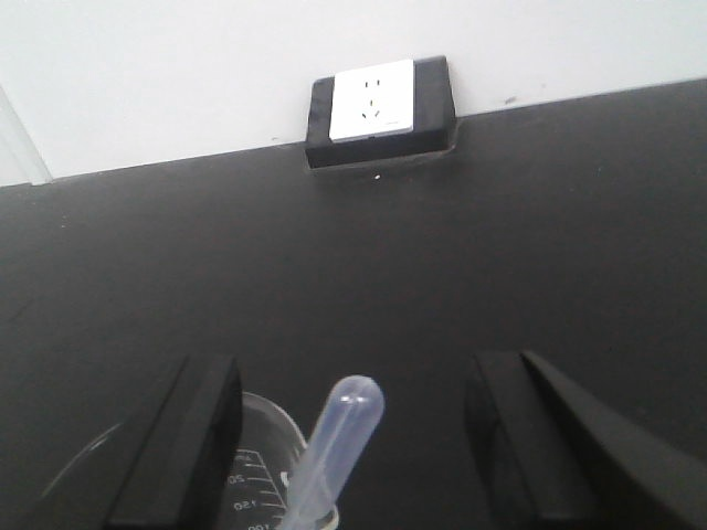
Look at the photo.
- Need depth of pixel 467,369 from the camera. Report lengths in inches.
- Around 11.3 inches.
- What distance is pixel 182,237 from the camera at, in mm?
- About 515 millimetres.
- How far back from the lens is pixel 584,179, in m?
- Approximately 0.421 metres.
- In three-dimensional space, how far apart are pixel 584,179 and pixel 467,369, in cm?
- Approximately 21.4 centimetres.
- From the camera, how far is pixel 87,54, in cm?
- I'd say 66.2 centimetres.
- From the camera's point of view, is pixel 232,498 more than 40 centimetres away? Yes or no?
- No.
